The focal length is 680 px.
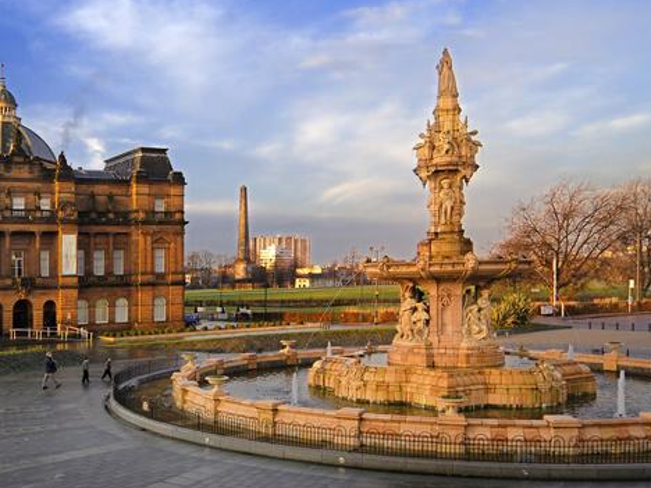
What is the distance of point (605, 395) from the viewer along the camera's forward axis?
24749 mm

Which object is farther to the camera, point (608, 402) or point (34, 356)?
point (34, 356)

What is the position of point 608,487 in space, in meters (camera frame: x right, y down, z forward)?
(5.96, 5.12, 14.95)

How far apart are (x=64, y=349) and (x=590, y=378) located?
104ft

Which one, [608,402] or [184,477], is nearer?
[184,477]

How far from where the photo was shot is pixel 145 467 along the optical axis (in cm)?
1655

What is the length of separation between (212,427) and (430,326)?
8.67 meters

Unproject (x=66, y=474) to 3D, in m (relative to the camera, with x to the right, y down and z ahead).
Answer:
(-6.08, 5.39, 16.06)

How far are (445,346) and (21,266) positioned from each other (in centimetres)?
4103

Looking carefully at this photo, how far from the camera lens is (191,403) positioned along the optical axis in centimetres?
2222

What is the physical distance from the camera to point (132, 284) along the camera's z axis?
5814 cm

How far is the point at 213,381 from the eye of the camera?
2129 centimetres

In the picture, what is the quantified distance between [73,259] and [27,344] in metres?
8.47

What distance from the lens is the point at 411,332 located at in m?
24.5

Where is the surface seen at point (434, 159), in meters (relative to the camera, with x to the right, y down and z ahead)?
(4.09, -3.20, 25.82)

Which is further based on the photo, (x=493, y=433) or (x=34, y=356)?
(x=34, y=356)

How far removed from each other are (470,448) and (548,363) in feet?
31.2

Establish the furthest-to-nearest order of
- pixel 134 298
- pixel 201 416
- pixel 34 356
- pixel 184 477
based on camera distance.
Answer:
pixel 134 298
pixel 34 356
pixel 201 416
pixel 184 477

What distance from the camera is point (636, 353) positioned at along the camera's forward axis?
3790 cm

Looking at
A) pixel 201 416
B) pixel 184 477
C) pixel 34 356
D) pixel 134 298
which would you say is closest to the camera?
pixel 184 477

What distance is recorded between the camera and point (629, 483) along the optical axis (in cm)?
1528

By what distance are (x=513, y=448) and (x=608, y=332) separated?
36.3 meters

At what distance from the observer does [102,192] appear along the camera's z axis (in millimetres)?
57408
